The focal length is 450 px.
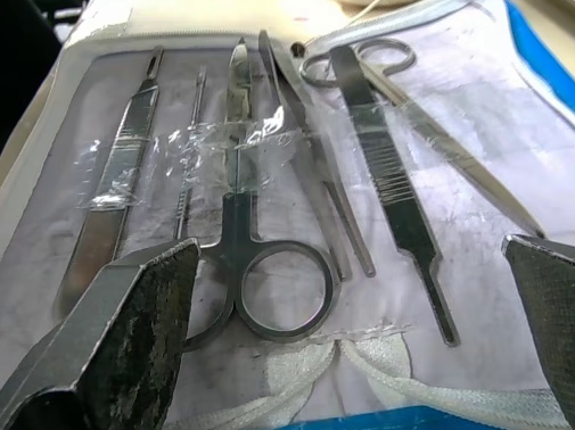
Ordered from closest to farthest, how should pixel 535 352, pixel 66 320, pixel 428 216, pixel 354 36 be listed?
pixel 66 320 < pixel 535 352 < pixel 428 216 < pixel 354 36

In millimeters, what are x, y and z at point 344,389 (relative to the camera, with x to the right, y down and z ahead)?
(11, 33, 84)

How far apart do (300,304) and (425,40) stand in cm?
12.8

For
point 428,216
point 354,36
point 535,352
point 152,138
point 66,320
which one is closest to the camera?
point 66,320

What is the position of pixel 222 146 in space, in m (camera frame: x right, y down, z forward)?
(-0.019, -0.021, 0.136)

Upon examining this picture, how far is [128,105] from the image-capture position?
158mm

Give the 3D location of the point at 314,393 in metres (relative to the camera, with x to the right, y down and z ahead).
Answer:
(0.005, 0.034, 0.084)

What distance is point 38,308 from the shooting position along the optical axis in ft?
0.33

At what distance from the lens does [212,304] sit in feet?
0.34

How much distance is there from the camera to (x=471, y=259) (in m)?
0.10

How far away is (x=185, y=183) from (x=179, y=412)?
6.3 centimetres

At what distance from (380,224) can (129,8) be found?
0.20m

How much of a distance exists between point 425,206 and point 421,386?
49mm

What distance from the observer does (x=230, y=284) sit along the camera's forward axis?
105mm

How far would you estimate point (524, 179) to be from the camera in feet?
0.38

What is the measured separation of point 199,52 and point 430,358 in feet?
0.48

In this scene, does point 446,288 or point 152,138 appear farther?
point 152,138

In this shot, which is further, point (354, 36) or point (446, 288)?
point (354, 36)

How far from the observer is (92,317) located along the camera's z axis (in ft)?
0.21

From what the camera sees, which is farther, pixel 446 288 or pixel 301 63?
pixel 301 63

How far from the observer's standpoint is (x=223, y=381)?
0.296ft

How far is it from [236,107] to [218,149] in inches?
0.85

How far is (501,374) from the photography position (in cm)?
8.4
